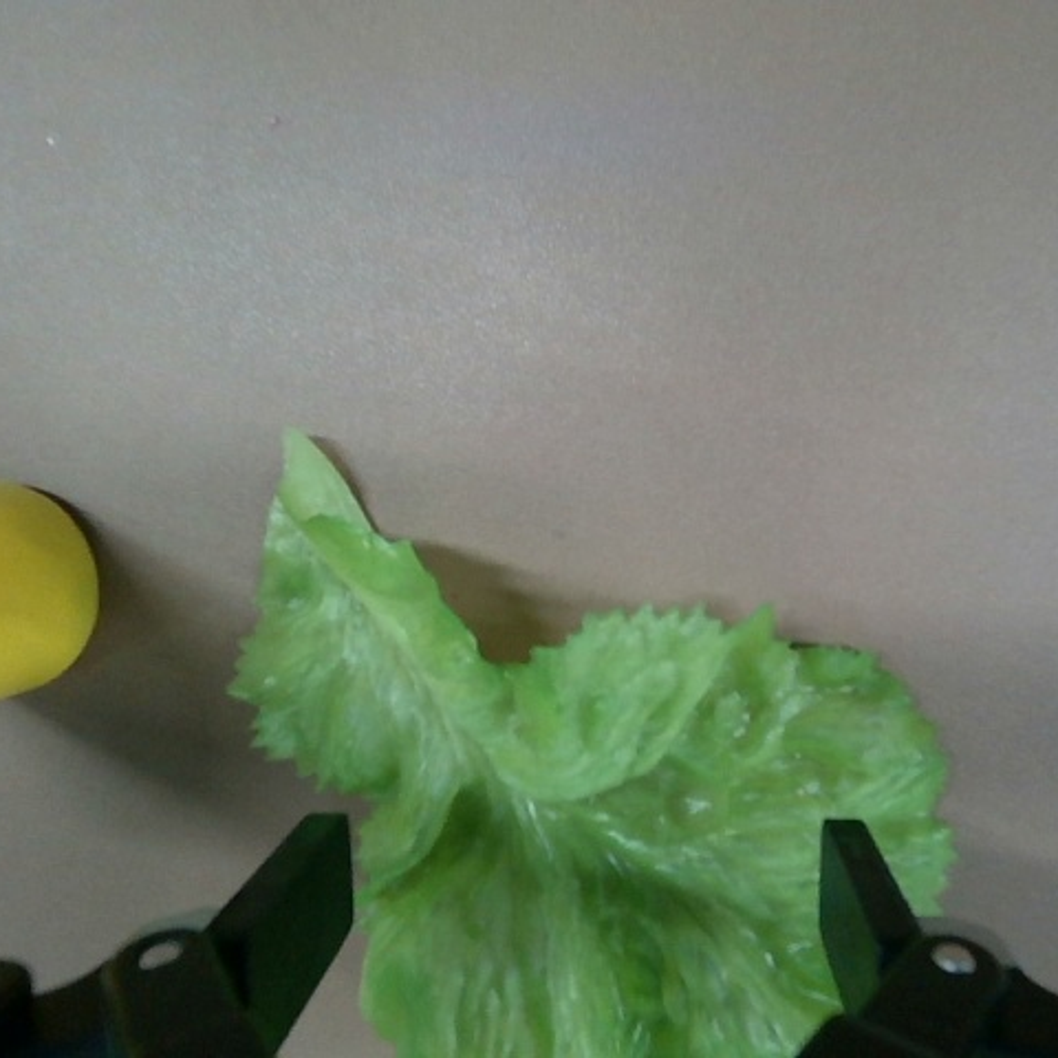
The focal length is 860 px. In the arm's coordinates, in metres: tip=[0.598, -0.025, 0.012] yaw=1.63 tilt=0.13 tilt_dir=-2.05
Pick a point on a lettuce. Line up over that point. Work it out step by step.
Lettuce: pixel (602, 860)
Spot straight below the gripper: (599, 828)
Offset right in the image: about 0.000 m
Offset up in the image: about -0.006 m
Image right, in the arm's axes = (cos(yaw), sin(yaw)) = (cos(1.63), sin(1.63)) = (-0.059, 0.998)
Image up, in the arm's axes = (-sin(yaw), cos(yaw)) = (-0.998, -0.059)
Move = offset right * image right + offset up * image up = 0.000 * (-0.059, 0.998) + (-0.006) * (-0.998, -0.059) = (0.006, 0.000) m
Target = tip + move = (0.598, -0.025) + (0.006, 0.000) = (0.604, -0.025) m
Length of the move = sqrt(0.006^2 + 0.000^2) = 0.006 m
Lined up before moving (within 0.02 m)? 0.006 < 0.02, so yes
